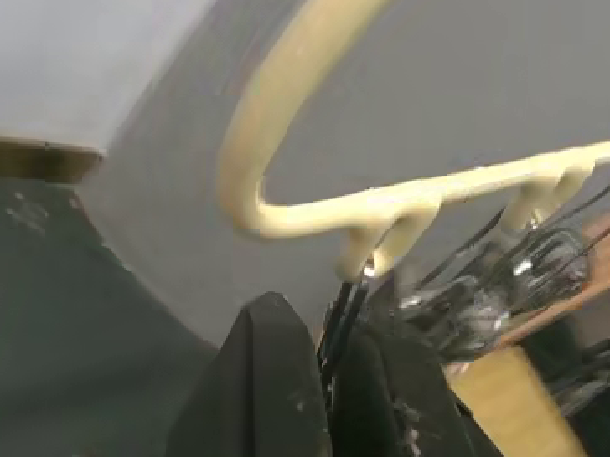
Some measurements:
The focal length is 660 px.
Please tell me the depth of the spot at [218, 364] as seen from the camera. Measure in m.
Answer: Approximately 0.075 metres
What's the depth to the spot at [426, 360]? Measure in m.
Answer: Approximately 0.077 metres
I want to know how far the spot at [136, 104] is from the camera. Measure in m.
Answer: Approximately 1.204 metres
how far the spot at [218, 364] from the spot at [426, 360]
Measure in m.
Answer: Approximately 0.024 metres
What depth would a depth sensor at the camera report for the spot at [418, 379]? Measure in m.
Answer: Approximately 0.074 metres
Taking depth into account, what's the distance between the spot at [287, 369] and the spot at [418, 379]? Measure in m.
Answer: Approximately 0.015 metres
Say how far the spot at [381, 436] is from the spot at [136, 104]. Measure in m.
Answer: Approximately 1.203 metres
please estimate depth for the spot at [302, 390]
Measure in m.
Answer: Approximately 0.068 metres
